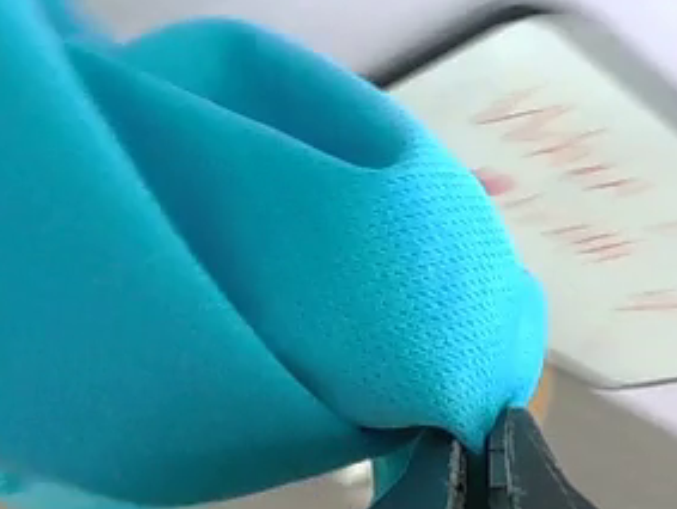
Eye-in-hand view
Measured from the camera, the spot at (29, 125) is 14.8 centimetres away.
Measured from the camera, the spot at (288, 395) is 13.5 centimetres away.
Measured from the camera, the spot at (192, 247) is 14.5 centimetres away.
Measured from the camera, the spot at (242, 500) is 56.6 centimetres away.
Measured from the camera, the spot at (532, 113) is 47.8 centimetres away.
Measured from the camera, the spot at (173, 383) is 13.8 centimetres away.
